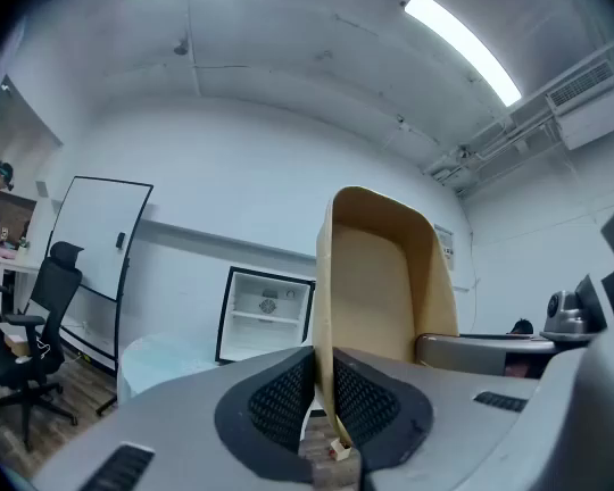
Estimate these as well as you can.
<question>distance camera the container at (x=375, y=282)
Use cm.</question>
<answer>14.1</answer>
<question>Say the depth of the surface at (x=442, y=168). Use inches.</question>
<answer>74.1</answer>
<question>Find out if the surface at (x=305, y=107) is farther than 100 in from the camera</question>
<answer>No.</answer>
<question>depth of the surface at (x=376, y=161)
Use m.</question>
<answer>1.868</answer>
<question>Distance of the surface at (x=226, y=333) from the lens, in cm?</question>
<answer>74.2</answer>
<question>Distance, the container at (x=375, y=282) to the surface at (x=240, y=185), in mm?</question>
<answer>1539</answer>
